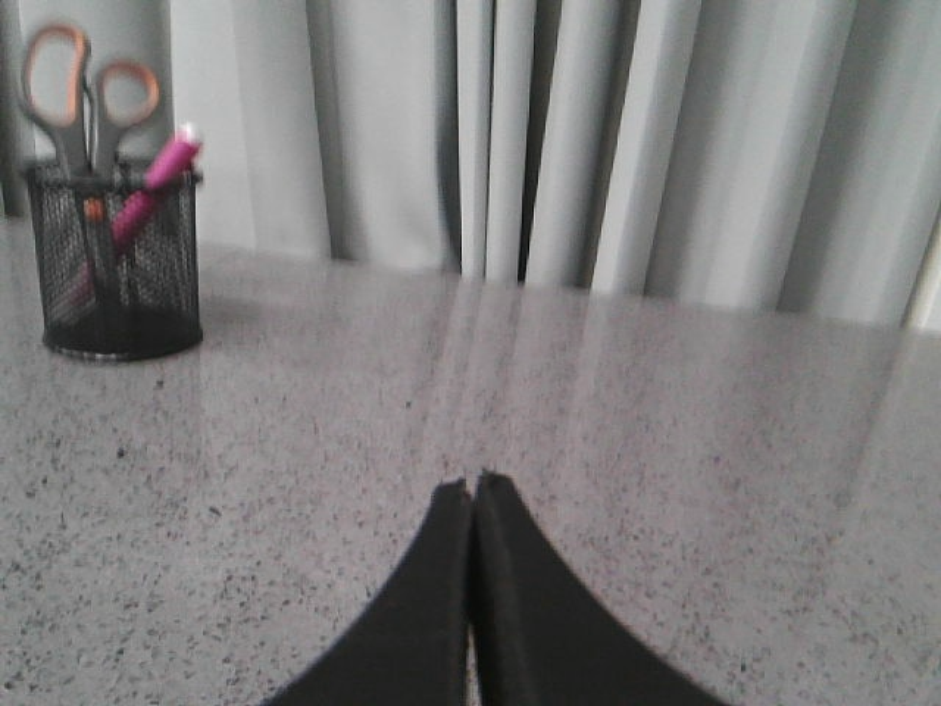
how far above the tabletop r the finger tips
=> about 3.8 inches
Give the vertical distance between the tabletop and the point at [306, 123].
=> about 4.4 inches
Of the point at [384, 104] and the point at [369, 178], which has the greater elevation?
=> the point at [384, 104]
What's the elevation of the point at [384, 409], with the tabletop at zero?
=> about 0.0 inches
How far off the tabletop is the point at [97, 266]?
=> about 1.9 inches
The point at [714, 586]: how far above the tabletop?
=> about 0.0 inches
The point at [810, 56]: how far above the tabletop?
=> about 8.0 inches
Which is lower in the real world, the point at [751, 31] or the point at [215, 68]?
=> the point at [215, 68]
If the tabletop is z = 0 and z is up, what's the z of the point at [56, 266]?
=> about 1.8 inches
